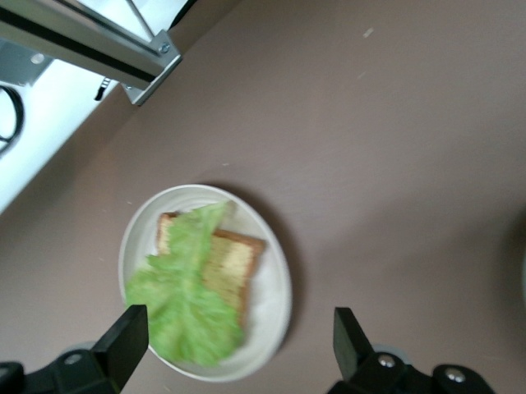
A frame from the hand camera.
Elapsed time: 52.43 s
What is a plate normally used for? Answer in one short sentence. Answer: A plate is normally used for holding and serving food.
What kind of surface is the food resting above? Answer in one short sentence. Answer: It is on a smooth, plain brownish tabletop.
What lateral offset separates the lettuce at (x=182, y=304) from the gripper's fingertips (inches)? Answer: For the fingers to line up with the lettuce at (x=182, y=304), the hand should shift 2.7 in left.
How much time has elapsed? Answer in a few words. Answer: 52.43 seconds
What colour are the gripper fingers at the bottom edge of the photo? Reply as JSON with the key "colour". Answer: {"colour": "black"}
